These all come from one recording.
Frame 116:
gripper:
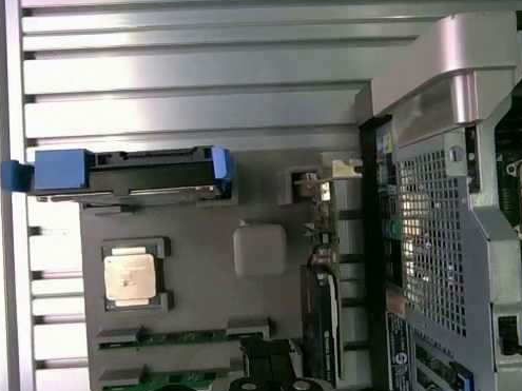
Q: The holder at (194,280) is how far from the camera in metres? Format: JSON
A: {"result_m": 0.363}
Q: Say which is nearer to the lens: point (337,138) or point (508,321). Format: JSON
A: {"result": "point (508,321)"}
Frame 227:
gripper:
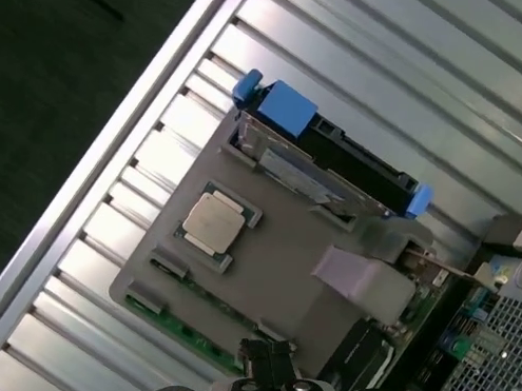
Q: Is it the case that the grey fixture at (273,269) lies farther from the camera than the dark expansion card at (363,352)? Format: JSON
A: {"result": true}
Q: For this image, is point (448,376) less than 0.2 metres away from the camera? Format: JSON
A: {"result": false}
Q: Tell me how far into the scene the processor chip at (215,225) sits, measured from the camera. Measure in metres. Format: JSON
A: {"result_m": 0.351}
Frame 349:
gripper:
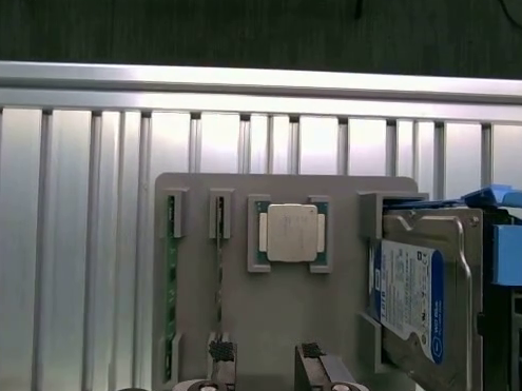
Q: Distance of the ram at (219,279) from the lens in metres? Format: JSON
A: {"result_m": 0.316}
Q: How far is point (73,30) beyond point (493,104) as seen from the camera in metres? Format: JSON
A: {"result_m": 0.796}
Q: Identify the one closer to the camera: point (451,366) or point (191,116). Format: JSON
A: {"result": "point (451,366)"}
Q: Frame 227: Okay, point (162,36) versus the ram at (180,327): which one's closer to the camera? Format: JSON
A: {"result": "ram at (180,327)"}
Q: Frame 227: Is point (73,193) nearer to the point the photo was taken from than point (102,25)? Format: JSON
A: {"result": true}
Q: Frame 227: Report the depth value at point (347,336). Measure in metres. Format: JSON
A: {"result_m": 0.342}
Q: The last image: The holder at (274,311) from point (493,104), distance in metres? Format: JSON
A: {"result_m": 0.248}
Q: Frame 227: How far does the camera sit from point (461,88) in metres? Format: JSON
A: {"result_m": 0.392}
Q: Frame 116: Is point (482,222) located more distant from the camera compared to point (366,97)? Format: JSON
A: {"result": false}
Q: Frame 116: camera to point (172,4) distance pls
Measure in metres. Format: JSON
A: {"result_m": 0.380}
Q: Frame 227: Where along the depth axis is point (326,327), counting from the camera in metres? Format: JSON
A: {"result_m": 0.366}
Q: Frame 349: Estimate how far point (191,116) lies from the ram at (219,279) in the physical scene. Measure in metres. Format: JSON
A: {"result_m": 0.132}
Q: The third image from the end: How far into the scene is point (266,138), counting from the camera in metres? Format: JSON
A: {"result_m": 0.378}
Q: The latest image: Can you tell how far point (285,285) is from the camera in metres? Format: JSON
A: {"result_m": 0.323}
